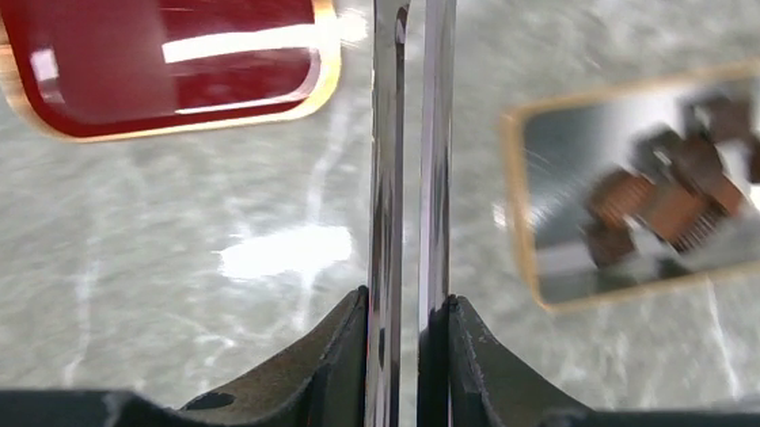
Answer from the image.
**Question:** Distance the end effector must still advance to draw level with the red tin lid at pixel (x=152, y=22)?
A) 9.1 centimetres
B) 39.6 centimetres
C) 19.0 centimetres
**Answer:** C)

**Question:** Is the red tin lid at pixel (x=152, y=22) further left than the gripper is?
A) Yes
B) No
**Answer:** A)

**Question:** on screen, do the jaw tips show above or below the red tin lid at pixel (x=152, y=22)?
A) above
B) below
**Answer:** B)

